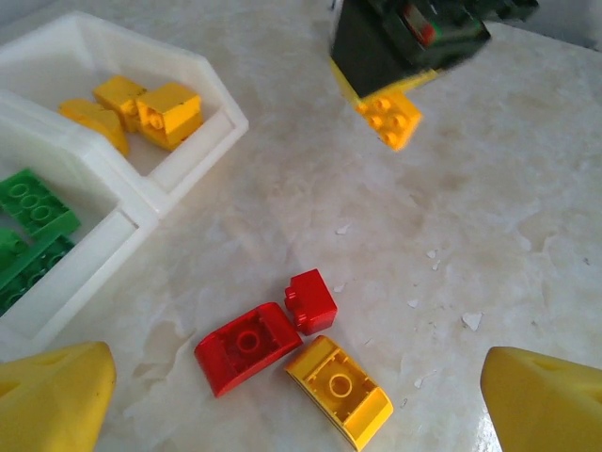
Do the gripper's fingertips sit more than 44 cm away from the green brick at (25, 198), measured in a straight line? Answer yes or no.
no
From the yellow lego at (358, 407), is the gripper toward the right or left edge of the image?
left
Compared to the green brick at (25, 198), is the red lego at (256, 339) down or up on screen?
down
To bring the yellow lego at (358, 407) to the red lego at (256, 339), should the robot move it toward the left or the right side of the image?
left
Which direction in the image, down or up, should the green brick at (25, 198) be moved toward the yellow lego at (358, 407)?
down
